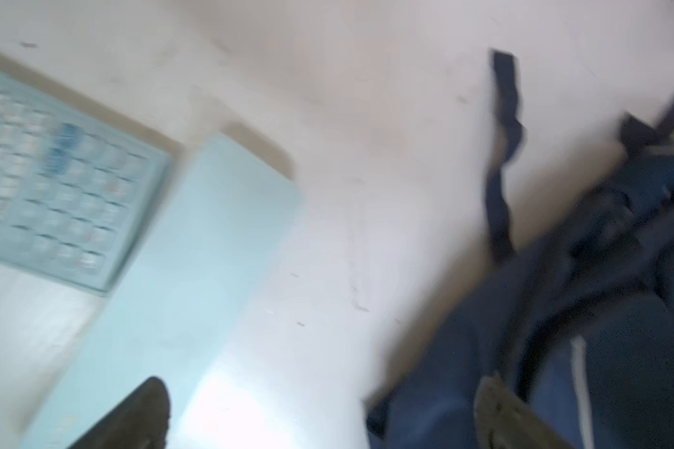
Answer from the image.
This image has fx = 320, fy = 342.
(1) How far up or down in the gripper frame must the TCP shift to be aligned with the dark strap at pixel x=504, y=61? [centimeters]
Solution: You'd move 7.5 centimetres up.
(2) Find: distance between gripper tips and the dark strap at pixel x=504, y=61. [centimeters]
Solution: The dark strap at pixel x=504, y=61 is 28.7 centimetres away.
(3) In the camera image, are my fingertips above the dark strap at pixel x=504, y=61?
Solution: No.
